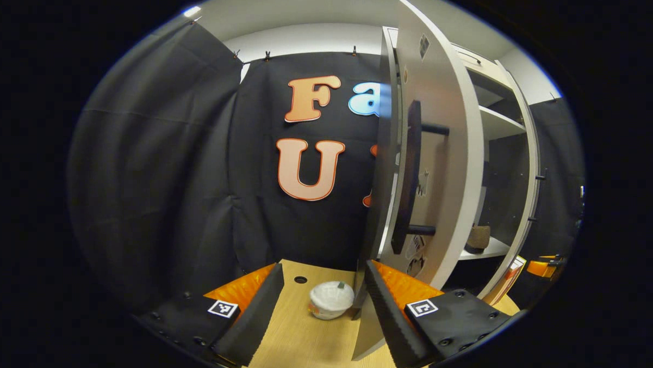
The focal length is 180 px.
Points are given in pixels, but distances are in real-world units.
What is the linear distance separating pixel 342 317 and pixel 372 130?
917mm

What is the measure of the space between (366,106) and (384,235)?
72.7 cm

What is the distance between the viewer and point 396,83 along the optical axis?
0.309 metres

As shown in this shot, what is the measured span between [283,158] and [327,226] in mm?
456

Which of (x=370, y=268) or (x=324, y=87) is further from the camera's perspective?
(x=324, y=87)

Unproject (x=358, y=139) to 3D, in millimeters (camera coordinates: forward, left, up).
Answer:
(806, -156, 243)

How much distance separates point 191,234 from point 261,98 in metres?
0.956

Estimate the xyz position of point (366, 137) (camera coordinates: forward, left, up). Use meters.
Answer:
(0.801, -0.193, 0.256)

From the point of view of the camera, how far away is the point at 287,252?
0.908 meters

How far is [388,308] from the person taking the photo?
0.233 feet

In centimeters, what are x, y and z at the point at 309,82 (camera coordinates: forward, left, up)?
(84.5, 9.3, 66.6)

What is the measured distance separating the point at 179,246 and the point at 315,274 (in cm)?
71.0

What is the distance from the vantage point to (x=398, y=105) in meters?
0.313

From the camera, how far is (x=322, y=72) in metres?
0.840

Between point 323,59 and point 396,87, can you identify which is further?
point 323,59

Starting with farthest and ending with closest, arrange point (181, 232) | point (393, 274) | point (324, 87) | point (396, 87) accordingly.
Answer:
1. point (324, 87)
2. point (181, 232)
3. point (396, 87)
4. point (393, 274)

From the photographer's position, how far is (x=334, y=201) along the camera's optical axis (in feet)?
2.776

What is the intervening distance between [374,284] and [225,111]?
1.130 m

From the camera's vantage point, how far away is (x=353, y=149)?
2.656 ft

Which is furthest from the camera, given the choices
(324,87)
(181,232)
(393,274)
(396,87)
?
(324,87)

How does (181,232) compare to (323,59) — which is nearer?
(181,232)

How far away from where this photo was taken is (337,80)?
0.822 metres

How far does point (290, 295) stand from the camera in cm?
55.3
